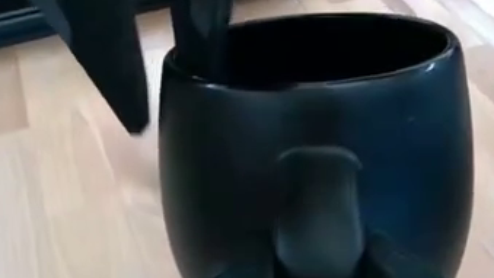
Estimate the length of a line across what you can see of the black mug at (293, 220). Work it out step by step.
Actual size ≈ 8.7 cm
Edge pixels: (166, 226), (469, 214)
Apparent size = √((469 - 166)² + (226 - 214)²) = 303 px
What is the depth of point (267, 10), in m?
0.440
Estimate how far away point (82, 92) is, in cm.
36.9
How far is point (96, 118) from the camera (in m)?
0.351
